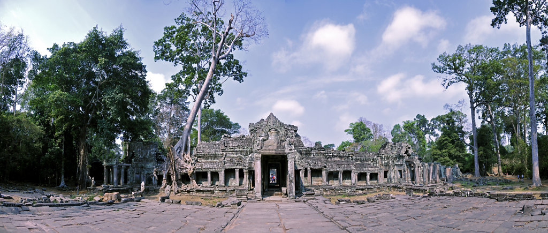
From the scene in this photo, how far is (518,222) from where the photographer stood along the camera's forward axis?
766 centimetres

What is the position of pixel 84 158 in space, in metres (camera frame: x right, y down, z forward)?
(-16.09, 3.60, 22.91)

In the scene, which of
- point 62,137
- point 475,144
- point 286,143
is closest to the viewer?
point 286,143

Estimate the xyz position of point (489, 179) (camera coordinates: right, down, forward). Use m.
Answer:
(24.41, 7.08, 30.45)

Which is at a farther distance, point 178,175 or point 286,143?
point 178,175

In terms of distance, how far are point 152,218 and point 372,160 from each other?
1911 cm

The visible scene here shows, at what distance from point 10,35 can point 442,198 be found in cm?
3292

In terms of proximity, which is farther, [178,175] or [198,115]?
[198,115]

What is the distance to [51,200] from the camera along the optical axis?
40.2 ft

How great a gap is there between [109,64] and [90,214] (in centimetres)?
1735

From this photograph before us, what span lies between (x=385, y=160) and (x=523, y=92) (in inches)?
737

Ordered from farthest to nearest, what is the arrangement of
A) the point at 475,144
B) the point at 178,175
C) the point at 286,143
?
the point at 475,144 → the point at 178,175 → the point at 286,143

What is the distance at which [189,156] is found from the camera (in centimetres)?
2098

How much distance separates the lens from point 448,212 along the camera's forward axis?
32.7ft

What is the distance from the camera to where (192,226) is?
845 centimetres

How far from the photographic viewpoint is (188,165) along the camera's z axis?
1988 cm

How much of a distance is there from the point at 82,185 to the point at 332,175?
66.9ft

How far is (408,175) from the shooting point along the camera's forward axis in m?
24.1

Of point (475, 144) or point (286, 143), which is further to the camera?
point (475, 144)

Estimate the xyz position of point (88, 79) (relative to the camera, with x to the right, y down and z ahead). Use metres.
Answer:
(-16.38, -3.26, 23.80)

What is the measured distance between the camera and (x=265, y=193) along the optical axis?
662 inches

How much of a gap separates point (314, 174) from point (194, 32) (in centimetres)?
1738

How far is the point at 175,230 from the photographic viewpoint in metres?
7.96
